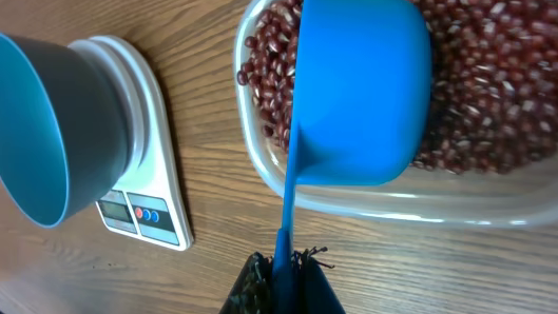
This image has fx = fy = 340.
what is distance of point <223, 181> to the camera 31.7 cm
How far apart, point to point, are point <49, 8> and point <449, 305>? 52.1 cm
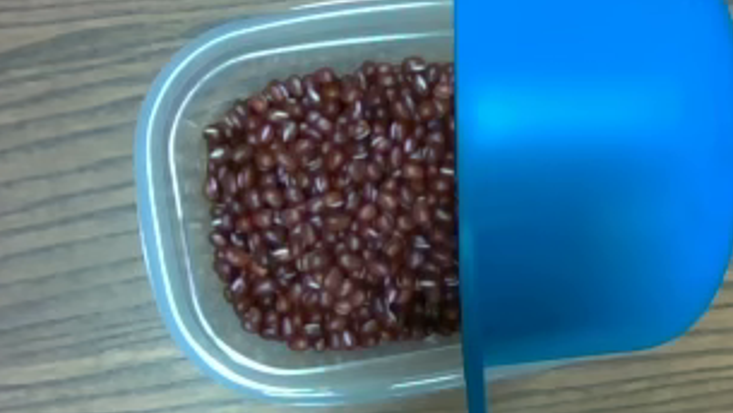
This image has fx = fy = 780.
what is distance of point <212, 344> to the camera 23.7 cm
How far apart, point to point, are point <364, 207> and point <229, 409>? 10.3 cm
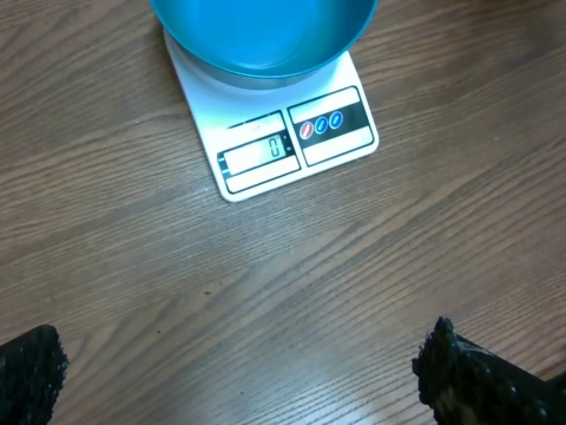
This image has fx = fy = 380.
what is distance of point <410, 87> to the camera 38.3 cm
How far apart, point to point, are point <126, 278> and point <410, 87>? 32.1 cm
